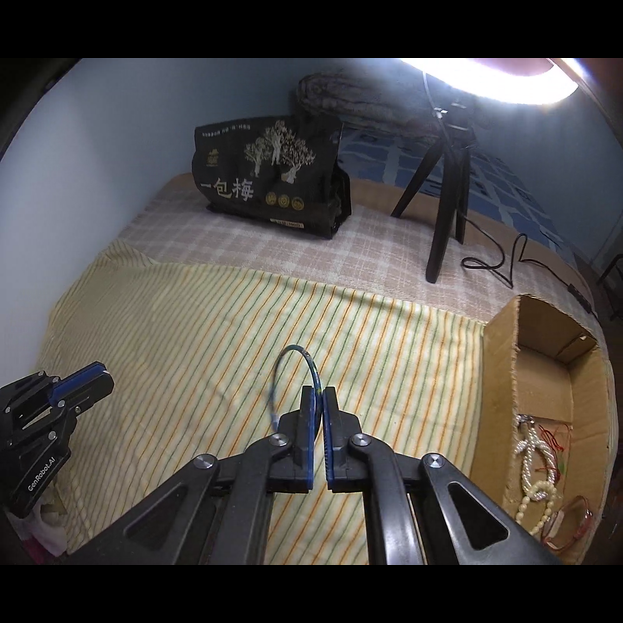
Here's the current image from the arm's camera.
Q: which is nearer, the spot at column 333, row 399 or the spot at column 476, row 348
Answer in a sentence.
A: The spot at column 333, row 399 and the spot at column 476, row 348 differ in depth, and the closer of them is the spot at column 333, row 399.
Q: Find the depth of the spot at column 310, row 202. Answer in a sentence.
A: Along the camera's viewing axis, the spot at column 310, row 202 is 23.8 cm out.
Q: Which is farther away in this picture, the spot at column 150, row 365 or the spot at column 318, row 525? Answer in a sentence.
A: Seen from the camera, of the spot at column 150, row 365 and the spot at column 318, row 525 the further one is the spot at column 150, row 365.
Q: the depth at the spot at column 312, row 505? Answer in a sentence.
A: The spot at column 312, row 505 lies at roughly 13.6 cm from the camera.
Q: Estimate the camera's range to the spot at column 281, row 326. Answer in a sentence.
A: From the look of it, the spot at column 281, row 326 is 21.3 cm from the camera.
